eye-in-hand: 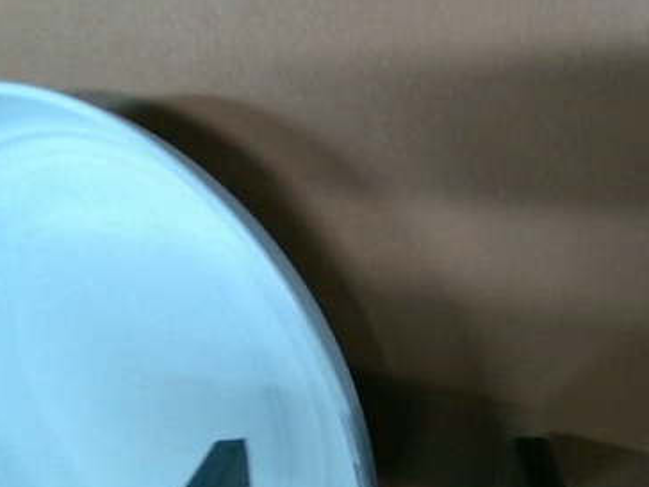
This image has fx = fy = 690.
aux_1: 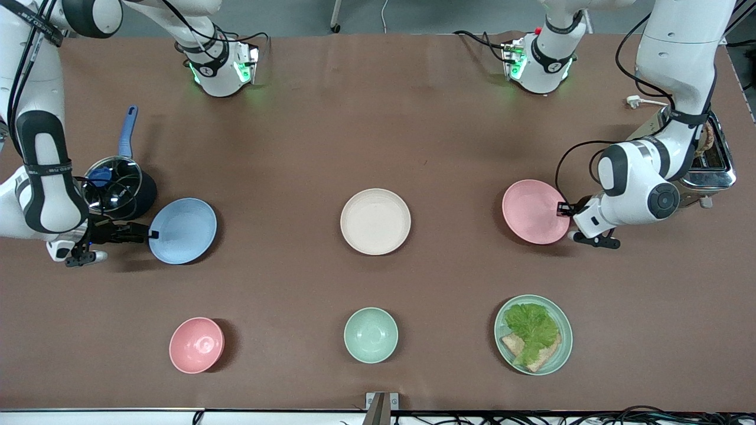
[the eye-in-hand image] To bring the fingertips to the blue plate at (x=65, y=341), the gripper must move 0.101 m left, 0.015 m up and 0.052 m forward.
